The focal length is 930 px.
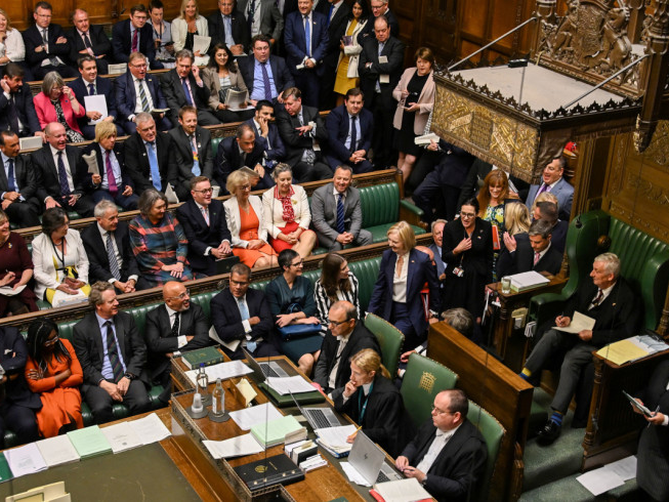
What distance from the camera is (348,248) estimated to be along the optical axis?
739 centimetres

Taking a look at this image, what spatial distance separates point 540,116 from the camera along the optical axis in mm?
3737

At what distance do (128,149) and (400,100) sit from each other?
266 cm

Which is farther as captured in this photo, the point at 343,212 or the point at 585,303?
the point at 343,212

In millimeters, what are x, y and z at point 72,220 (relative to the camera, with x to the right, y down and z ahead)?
(-2031, -234, 7216)

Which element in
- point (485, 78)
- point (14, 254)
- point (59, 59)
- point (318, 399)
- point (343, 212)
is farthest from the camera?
point (59, 59)

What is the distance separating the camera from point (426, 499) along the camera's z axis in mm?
4408

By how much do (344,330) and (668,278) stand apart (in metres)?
1.98

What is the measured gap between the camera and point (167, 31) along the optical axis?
9792 mm

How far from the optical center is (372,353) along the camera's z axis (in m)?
5.12

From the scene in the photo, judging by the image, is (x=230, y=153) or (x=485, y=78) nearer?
(x=485, y=78)

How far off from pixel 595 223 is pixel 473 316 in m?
1.02

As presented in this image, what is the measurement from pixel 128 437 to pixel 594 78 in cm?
307

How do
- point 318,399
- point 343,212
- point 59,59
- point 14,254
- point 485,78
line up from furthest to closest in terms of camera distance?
1. point 59,59
2. point 343,212
3. point 14,254
4. point 318,399
5. point 485,78

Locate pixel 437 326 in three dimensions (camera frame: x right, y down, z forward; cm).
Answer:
(62, 45, 554)

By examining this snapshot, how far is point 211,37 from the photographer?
9.94m

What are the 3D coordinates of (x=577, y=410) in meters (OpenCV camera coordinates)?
(1.50, 0.99, 5.74)

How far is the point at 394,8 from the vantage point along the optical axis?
10637 millimetres

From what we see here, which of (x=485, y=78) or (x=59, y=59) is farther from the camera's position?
(x=59, y=59)

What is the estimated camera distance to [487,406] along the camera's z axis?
16.8ft

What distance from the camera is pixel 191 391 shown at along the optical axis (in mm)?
5130

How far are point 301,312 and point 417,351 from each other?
88 centimetres

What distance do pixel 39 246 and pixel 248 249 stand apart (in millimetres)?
1538
